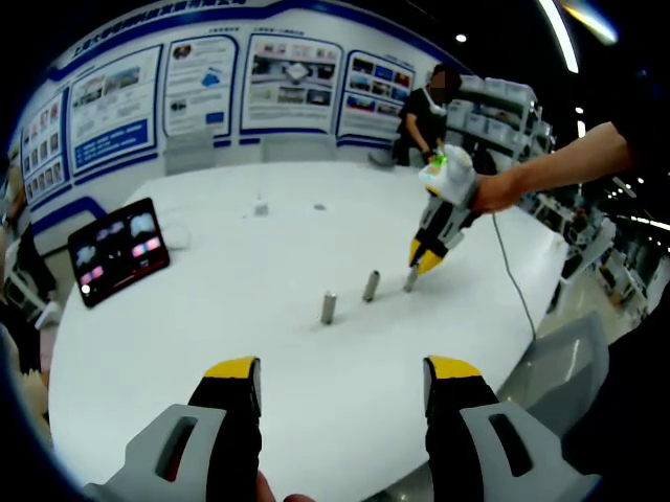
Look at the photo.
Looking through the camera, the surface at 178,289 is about 30.2 cm away.
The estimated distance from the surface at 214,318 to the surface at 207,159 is 173.8 cm.
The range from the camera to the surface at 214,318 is 27.7 cm.
